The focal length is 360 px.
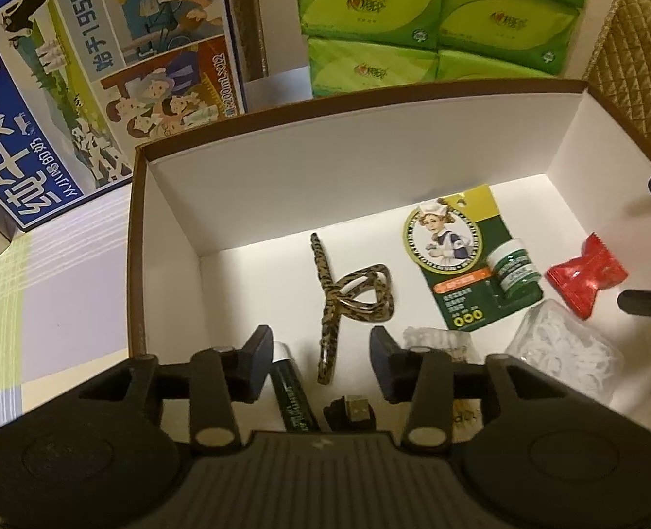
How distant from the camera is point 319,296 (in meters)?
0.254

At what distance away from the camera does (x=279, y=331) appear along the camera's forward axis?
0.242 metres

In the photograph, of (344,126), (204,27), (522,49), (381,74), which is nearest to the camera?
(344,126)

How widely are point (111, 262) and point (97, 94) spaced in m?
0.143

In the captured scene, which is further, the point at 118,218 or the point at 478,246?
the point at 118,218

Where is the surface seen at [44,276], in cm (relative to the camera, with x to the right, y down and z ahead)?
(-26.3, 1.5, 26.5)

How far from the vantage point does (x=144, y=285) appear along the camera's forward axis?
14.4 centimetres

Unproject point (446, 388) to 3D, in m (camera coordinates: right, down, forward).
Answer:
(0.029, 0.030, 0.079)

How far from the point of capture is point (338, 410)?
0.197 metres

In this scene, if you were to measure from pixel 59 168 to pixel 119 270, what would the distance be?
0.387 feet

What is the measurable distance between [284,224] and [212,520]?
236 millimetres

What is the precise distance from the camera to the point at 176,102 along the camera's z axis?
27.4 cm

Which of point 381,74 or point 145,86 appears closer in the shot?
point 145,86

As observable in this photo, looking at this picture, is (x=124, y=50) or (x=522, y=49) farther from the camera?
(x=522, y=49)

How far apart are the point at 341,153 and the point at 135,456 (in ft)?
0.673

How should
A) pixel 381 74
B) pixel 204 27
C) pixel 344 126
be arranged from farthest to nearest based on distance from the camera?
1. pixel 381 74
2. pixel 204 27
3. pixel 344 126

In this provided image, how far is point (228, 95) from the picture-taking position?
0.958ft

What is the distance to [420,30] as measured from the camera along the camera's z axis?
270 millimetres

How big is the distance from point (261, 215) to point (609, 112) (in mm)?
291

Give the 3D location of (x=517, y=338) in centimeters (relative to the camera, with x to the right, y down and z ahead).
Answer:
(12.7, 5.1, 21.3)

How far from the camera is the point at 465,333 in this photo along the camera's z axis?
0.218 m

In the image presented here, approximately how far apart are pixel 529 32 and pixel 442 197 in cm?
18.3

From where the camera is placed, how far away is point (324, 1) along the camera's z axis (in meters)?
0.262
